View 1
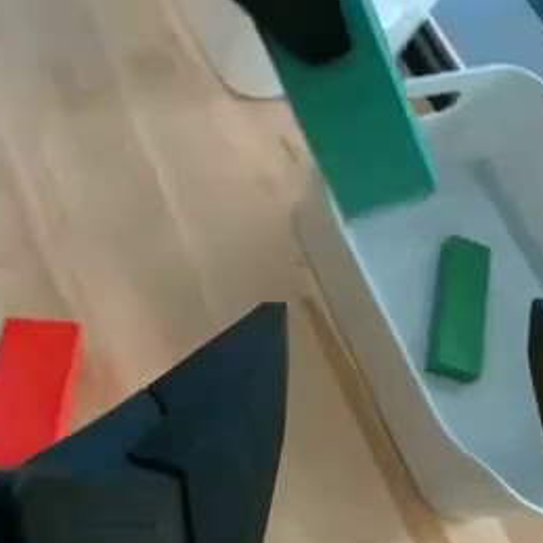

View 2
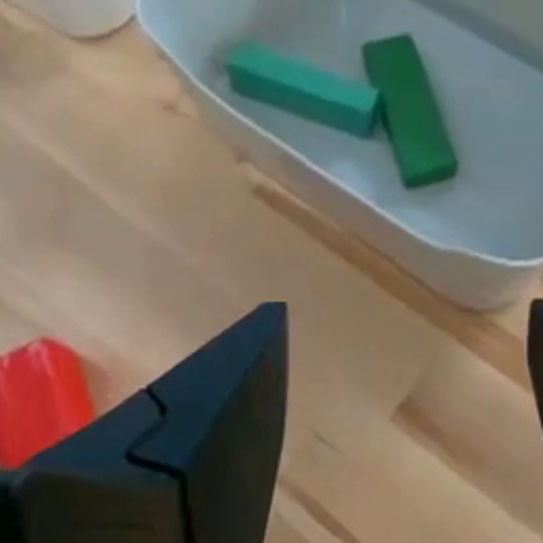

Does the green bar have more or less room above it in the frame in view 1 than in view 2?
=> More.
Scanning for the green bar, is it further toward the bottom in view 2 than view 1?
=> No.
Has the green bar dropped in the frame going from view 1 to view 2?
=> No.
